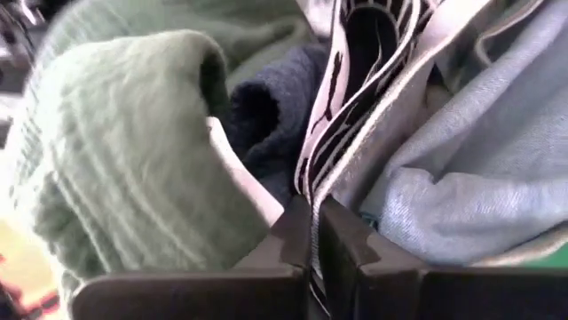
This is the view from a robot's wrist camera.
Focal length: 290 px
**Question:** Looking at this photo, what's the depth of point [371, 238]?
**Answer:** 6.9 centimetres

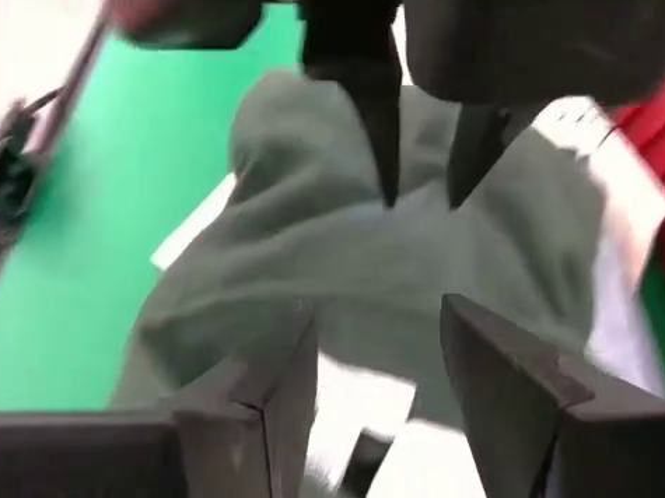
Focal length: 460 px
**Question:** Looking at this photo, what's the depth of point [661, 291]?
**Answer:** 33.8 centimetres

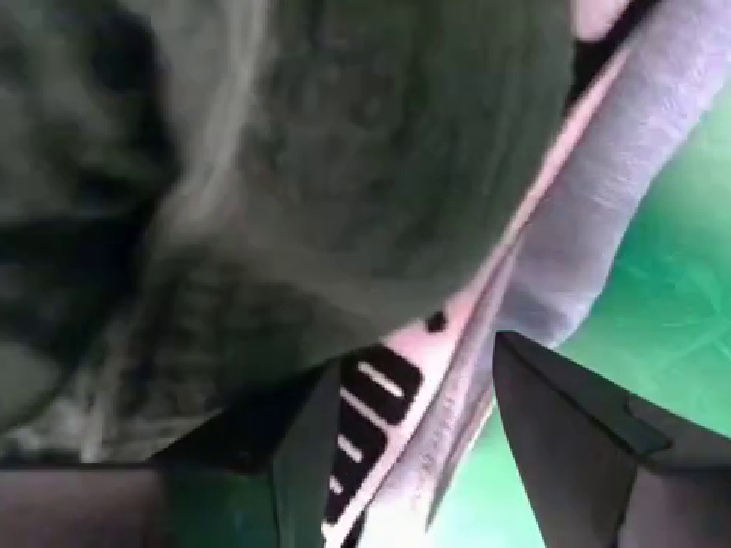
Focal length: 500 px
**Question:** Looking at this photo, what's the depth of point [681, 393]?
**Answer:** 11.9 centimetres

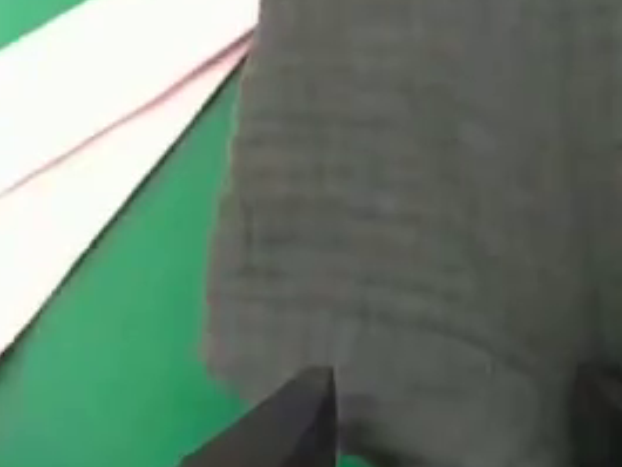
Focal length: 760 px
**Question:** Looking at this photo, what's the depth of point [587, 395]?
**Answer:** 9.8 centimetres

